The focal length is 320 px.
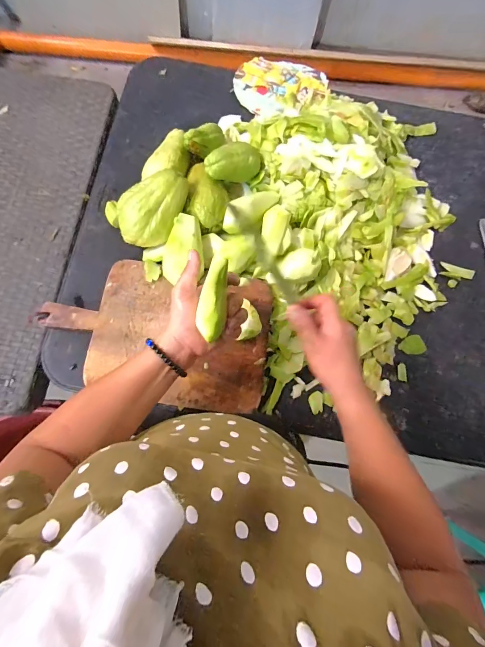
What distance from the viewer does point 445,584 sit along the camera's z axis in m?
0.280

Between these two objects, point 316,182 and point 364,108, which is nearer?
point 316,182

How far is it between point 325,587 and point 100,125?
85.7cm

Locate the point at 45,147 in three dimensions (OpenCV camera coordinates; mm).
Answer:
(-428, -383, 647)

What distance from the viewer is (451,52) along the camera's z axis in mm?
1352

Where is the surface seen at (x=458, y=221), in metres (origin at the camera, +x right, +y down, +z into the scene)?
(0.453, -0.219, 0.700)

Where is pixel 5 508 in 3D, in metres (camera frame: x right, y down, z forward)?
(-0.168, 0.130, 0.218)

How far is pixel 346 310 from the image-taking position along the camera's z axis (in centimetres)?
59.9

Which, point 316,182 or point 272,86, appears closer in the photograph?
point 316,182

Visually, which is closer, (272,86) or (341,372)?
(341,372)

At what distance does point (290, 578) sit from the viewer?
0.194m

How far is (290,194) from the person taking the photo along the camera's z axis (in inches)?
23.60

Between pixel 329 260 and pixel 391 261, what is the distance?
0.122 metres

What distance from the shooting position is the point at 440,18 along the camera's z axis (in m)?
1.279

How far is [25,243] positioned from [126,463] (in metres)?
0.571

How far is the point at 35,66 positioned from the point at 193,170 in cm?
126.4

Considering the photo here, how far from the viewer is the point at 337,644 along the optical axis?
17.2 cm

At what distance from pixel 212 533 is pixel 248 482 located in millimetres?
47

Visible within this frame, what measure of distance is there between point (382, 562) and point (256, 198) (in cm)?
53.0

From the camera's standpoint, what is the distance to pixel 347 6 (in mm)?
1269

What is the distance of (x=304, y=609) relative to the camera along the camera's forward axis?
0.182 metres

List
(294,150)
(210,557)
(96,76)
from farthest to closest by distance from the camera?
1. (96,76)
2. (294,150)
3. (210,557)

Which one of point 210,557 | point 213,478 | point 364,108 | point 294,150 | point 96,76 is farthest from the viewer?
point 96,76
